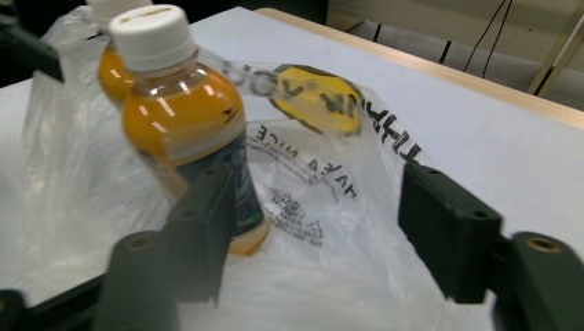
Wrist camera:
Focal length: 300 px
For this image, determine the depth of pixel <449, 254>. ~0.075 metres.
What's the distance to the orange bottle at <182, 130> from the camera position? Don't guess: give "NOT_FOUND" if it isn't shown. ~0.134 metres.
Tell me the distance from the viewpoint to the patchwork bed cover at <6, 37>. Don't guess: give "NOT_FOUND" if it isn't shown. NOT_FOUND
